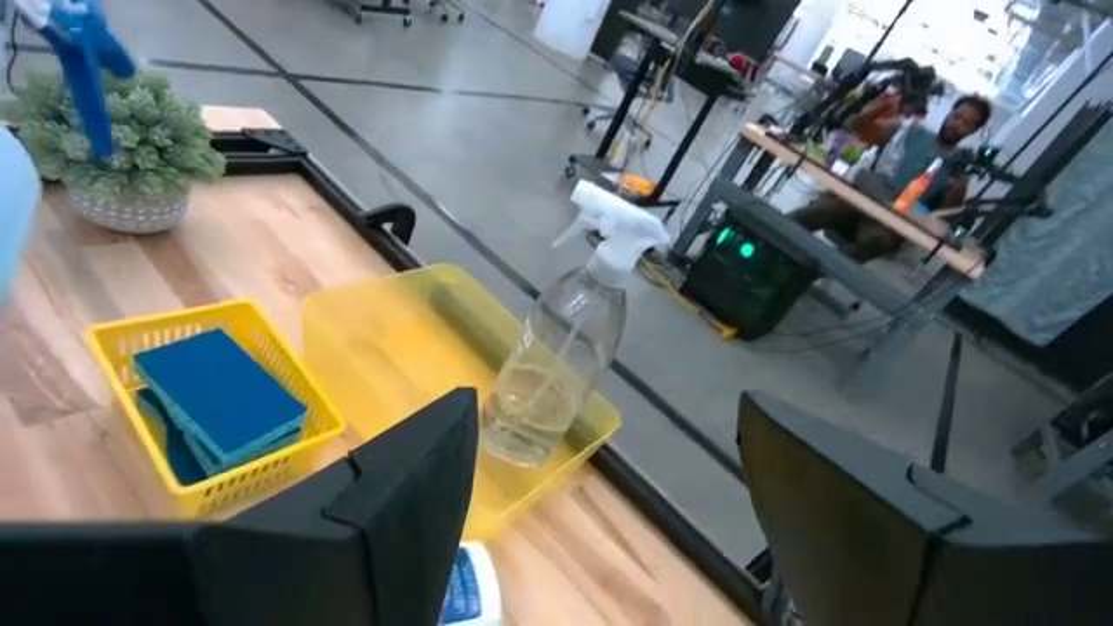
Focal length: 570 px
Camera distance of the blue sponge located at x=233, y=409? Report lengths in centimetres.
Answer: 38.6 cm
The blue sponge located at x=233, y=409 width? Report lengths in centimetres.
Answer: 6.7 cm
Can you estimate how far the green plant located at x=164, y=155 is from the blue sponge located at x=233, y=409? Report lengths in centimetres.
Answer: 26.8 cm
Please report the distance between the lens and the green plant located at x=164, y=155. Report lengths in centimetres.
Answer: 49.9 cm
